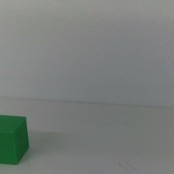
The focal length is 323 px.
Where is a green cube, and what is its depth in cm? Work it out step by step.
Location: (1, 139)
Endpoints: (2, 114), (2, 163)
Size in pixels = 163 - 114 = 49 px
True size ≈ 6.9 cm
Distance = focal length × true size / size in pixels = 323 × 6.9 / 49 = 45.5 cm
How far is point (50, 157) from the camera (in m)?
0.47
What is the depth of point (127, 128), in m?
0.56
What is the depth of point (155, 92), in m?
0.64
